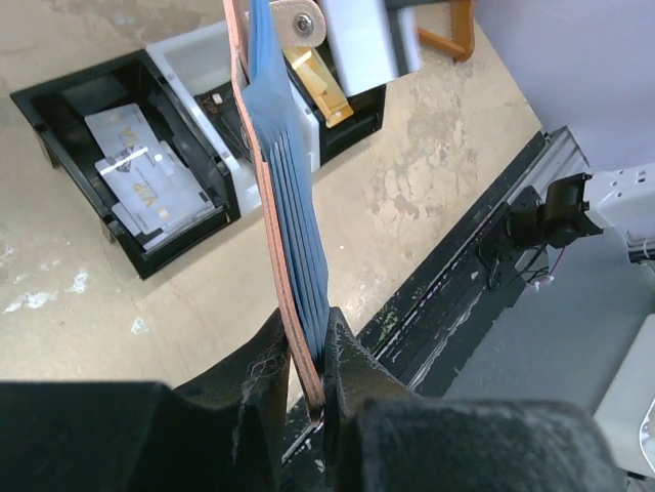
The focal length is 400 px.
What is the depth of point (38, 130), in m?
0.321
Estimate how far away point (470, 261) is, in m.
0.622
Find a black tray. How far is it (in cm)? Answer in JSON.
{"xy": [55, 107], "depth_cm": 34.9}
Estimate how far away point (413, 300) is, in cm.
56.4
